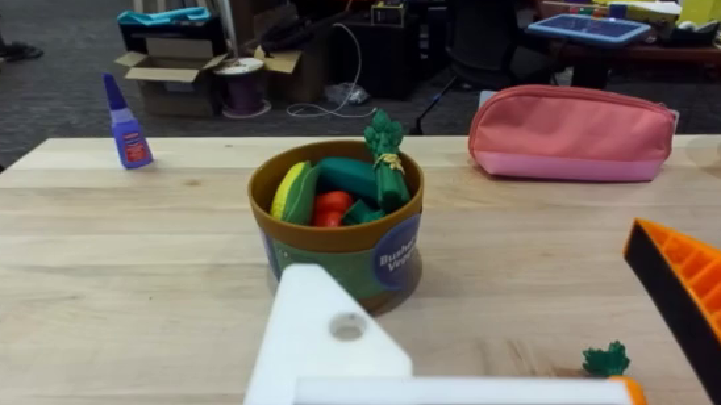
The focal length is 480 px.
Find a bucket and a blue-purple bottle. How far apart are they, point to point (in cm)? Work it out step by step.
Bucket: at (341, 233), depth ≈ 33.7 cm
Blue-purple bottle: at (125, 125), depth ≈ 58.0 cm
Gap in the image plane ≈ 31.7 cm
Depth gap = 58.0 − 33.7 = 24.3 cm
Total distance = √(gap in the image plane² + depth gap²) = √(31.7² + 24.3²) = 39.9 cm
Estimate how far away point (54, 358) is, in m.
0.35
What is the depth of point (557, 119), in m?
0.55
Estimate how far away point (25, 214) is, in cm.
51.5
